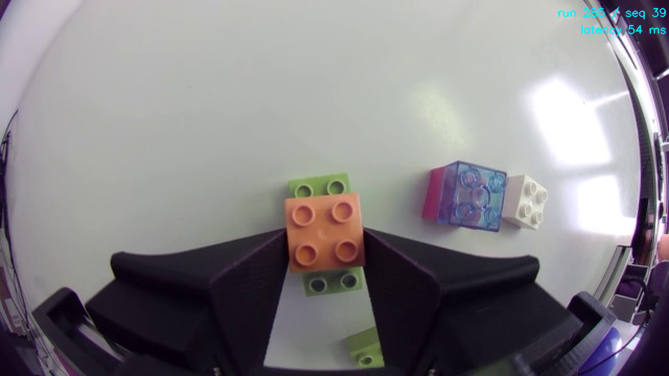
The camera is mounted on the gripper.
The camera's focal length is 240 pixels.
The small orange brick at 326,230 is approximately 0.032 m in width.
